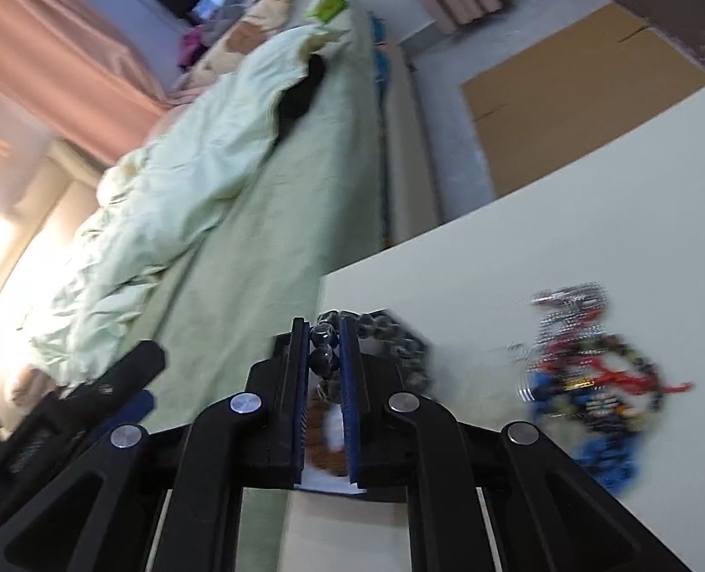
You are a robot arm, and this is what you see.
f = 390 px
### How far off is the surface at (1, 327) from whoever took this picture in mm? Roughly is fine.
~1403 mm.

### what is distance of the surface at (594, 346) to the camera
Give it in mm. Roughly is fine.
~191 mm.

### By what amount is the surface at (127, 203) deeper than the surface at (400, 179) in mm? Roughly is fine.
~415 mm.

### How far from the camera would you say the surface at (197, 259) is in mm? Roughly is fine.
~705 mm.

